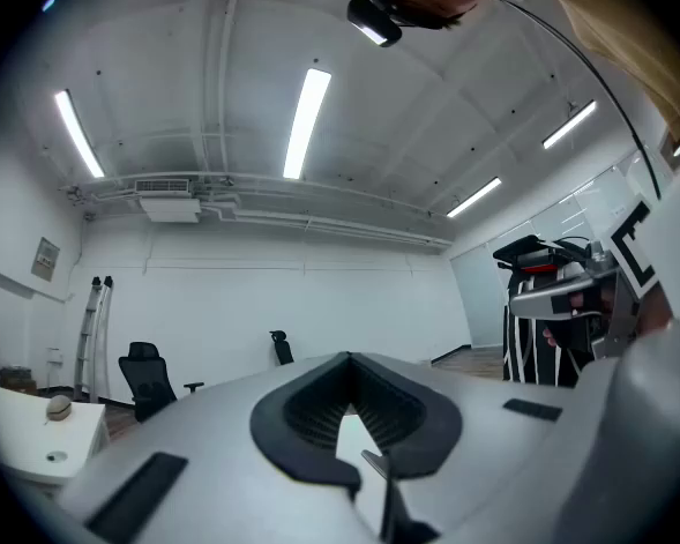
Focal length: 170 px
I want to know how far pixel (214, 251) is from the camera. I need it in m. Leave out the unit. 2.31
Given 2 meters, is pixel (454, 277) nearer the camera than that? Nope
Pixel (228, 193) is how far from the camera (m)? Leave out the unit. 2.10
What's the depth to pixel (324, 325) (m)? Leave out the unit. 2.62
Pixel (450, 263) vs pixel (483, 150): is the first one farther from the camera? Yep
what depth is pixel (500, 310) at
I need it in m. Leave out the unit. 2.95
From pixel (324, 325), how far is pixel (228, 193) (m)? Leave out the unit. 2.40
